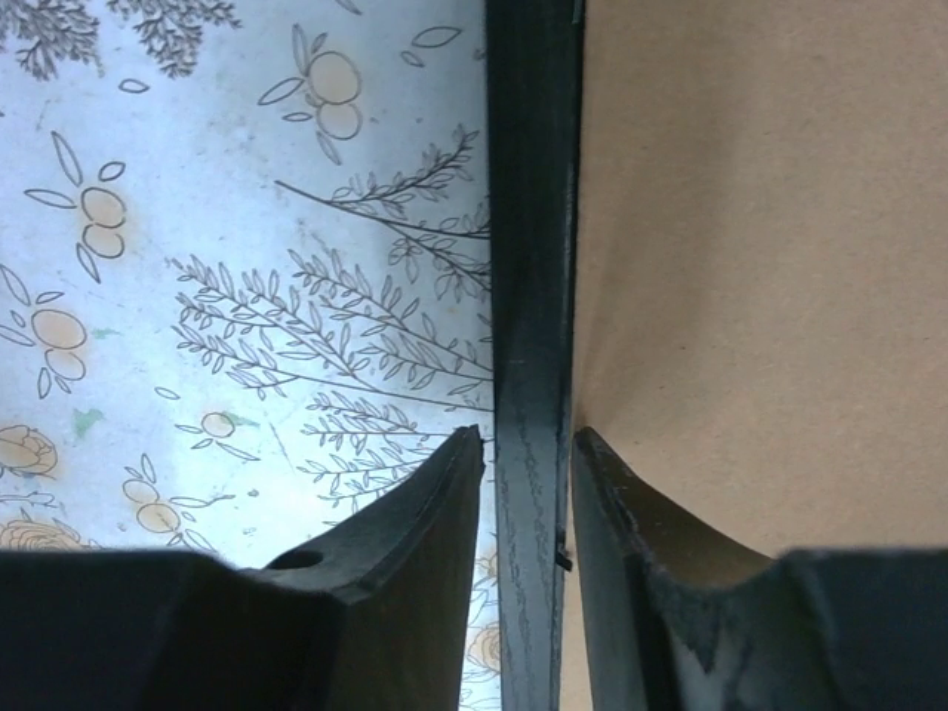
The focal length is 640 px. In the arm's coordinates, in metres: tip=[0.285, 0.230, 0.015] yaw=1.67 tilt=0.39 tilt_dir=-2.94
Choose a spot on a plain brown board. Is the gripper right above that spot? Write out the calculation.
Plain brown board: at (864, 326)
Where the gripper would land: (525, 430)
Offset right in the image ≈ 0.073 m
Offset up in the image ≈ 0.029 m
Image right, in the arm's axes = (cos(yaw), sin(yaw)) = (cos(1.67), sin(1.67)) = (-0.099, 0.995)
Image up, in the arm's axes = (-sin(yaw), cos(yaw)) = (-0.995, -0.099)
Move = offset right × image right + offset up × image up = 0.073 × (-0.099, 0.995) + 0.029 × (-0.995, -0.099) = (-0.036, 0.070) m
New position = tip + move = (0.285, 0.230) + (-0.036, 0.070) = (0.249, 0.300) m
Length of the move = √((-0.036)² + 0.070²) = 0.079 m
Lined up (within 0.02 m)? 0.079 ≥ 0.02, so no
